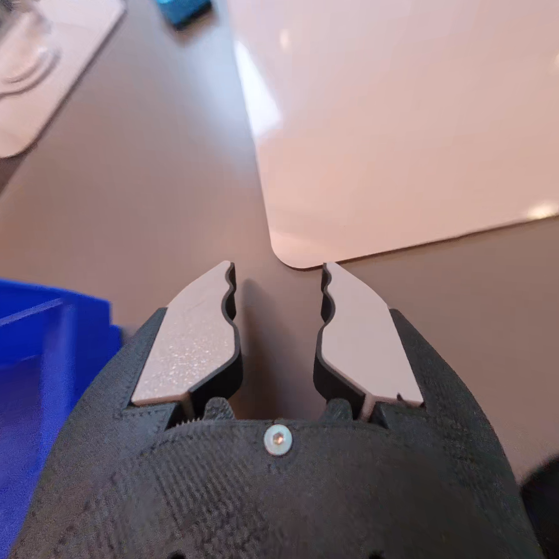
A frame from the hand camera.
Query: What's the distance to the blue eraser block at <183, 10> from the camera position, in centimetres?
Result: 22.6cm
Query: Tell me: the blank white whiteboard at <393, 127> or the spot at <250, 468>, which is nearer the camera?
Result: the spot at <250, 468>
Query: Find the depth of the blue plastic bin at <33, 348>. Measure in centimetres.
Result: 15.6cm
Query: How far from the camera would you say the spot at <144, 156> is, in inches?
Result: 8.0in
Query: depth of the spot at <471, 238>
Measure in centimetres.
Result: 13.4cm
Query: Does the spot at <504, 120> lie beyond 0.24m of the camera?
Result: no
